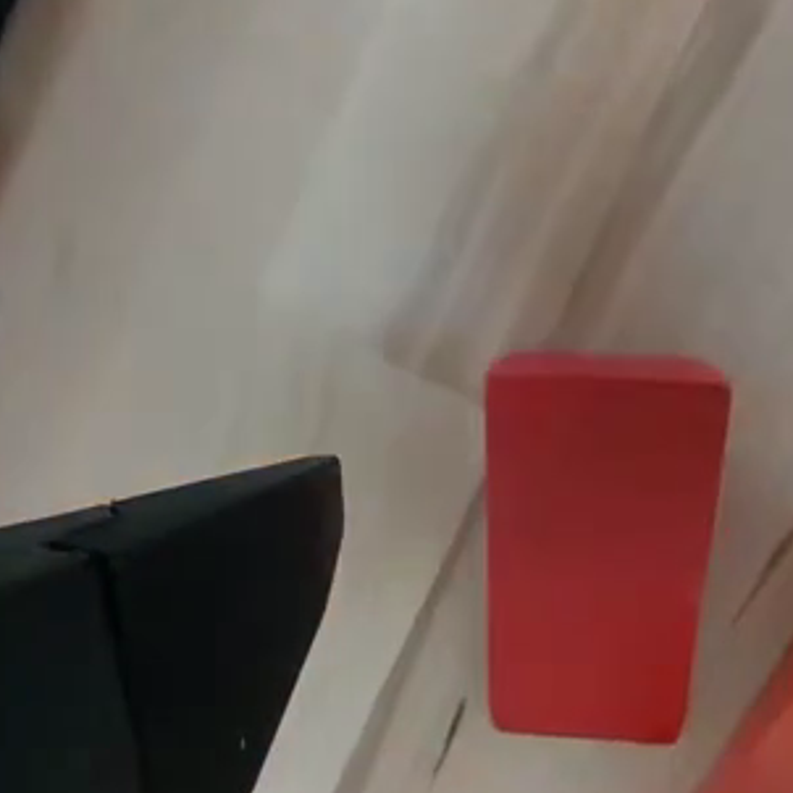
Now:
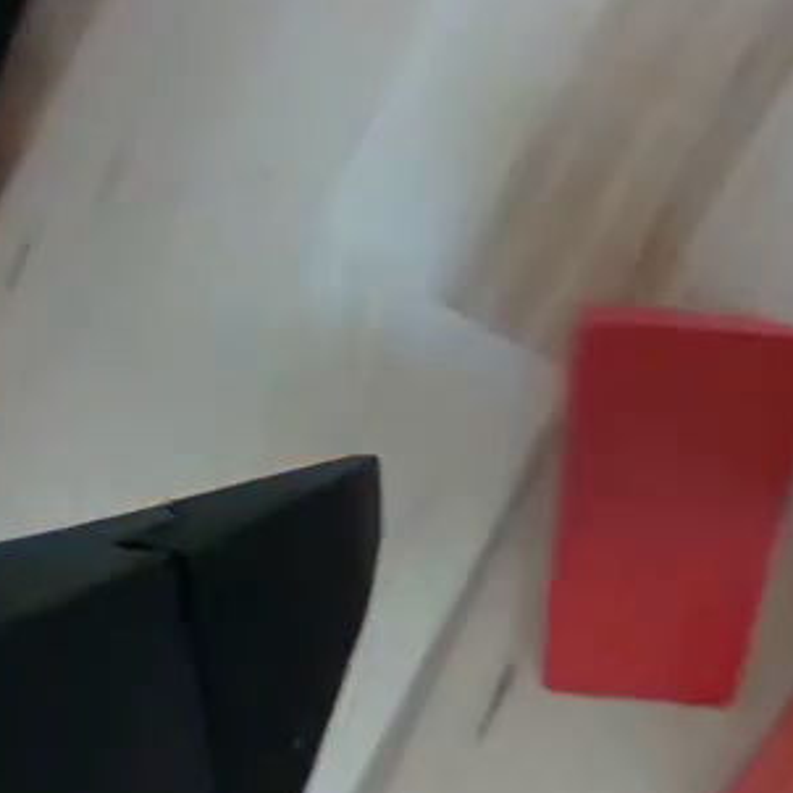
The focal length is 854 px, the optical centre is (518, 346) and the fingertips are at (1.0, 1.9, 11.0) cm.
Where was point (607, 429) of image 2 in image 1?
[528, 474]
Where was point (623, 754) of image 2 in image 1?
[576, 792]
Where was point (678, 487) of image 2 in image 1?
[599, 528]
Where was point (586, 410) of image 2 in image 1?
[503, 458]
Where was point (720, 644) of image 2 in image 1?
[663, 680]
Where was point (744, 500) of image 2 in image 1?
[673, 537]
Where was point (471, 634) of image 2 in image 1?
[421, 673]
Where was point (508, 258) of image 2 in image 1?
[440, 309]
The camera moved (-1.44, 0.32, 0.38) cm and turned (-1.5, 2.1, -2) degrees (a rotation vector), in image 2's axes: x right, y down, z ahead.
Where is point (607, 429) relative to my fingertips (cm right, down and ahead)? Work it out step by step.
In image 1: (528, 474)
Lens distortion: small
Without the rotation = (528, 474) rotated by (1.5, -2.1, 2) degrees = (493, 451)
Parallax in x = 493 - 607 = -114 px
Pixels from centre = 493 - 518 = -25 px
Depth = (focal length * move right - pixels from centre * move ahead) / parallax = (854 * (-1.44) - (-25) * 0.38) / (-114) = (-1229.76 - (-9.5)) / (-114) = -1220.26 / (-114) = 10.7 cm
Right of the camera = (x - centre x) * depth / focal length = (607 - 518) * 10.7 / 854 = 1.1 cm
Down from the camera = (y - centre y) * depth / focal length = (429 - 346) * 10.7 / 854 = 1.0 cm
From the fingertips = (right, down, depth) - fingertips = (1.1, 1.0, 10.7) - (1.0, 1.9, 11.0) = (0.1, -0.9, -0.3) cm
Would the fingertips close on that exact spot? yes
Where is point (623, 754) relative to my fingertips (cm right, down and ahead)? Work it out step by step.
In image 1: (576, 792)
Lens distortion: small
Without the rotation = (576, 792) rotated by (1.5, -2.1, 2) degrees = (529, 764)
Parallax in x = 529 - 623 = -94 px
Pixels from centre = 529 - 518 = 11 px
Depth = (focal length * move right - pixels from centre * move ahead) / parallax = (854 * (-1.44) - 11 * 0.38) / (-94) = (-1229.76 - 4.18) / (-94) = -1233.94 / (-94) = 13.1 cm
Right of the camera = (x - centre x) * depth / focal length = (623 - 518) * 13.1 / 854 = 1.6 cm
Down from the camera = (y - centre y) * depth / focal length = (754 - 346) * 13.1 / 854 = 6.3 cm
From the fingertips = (right, down, depth) - fingertips = (1.6, 6.3, 13.1) - (1.0, 1.9, 11.0) = (0.6, 4.4, 2.1) cm
Would the fingertips close on that exact spot? no
